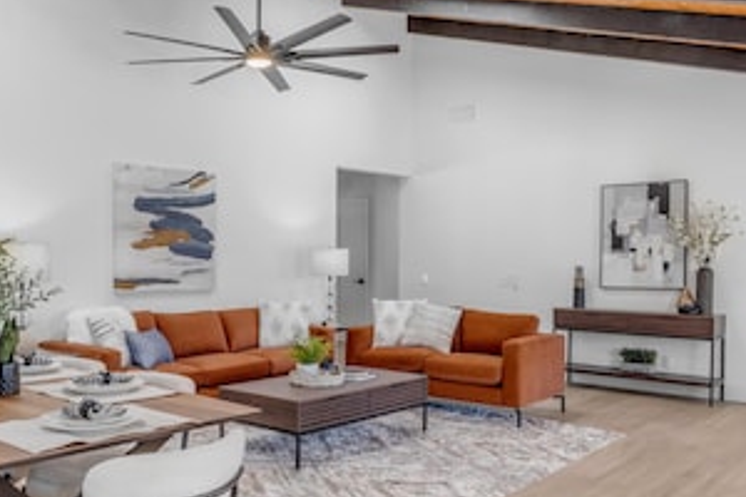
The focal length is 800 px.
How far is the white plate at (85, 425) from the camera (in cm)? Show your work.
Edges: (42, 426), (143, 424)
Physical span ≈ 29.2 cm
Apparent span = √((143 - 42)² + (426 - 424)²) = 101 px
Depth = focal length × physical span / apparent span = 800 × 29.2 / 101 = 231.3 cm
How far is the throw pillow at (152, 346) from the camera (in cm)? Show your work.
Edges: (128, 352), (173, 352)
Physical span ≈ 33.6 cm
Apparent span = 173 - 128 = 45 px
Depth = focal length × physical span / apparent span = 800 × 33.6 / 45 = 597.3 cm
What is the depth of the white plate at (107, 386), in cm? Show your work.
Edges: (65, 386), (141, 385)
Physical span ≈ 26.9 cm
Apparent span = √((141 - 65)² + (386 - 385)²) = 76 px
Depth = focal length × physical span / apparent span = 800 × 26.9 / 76 = 283.2 cm
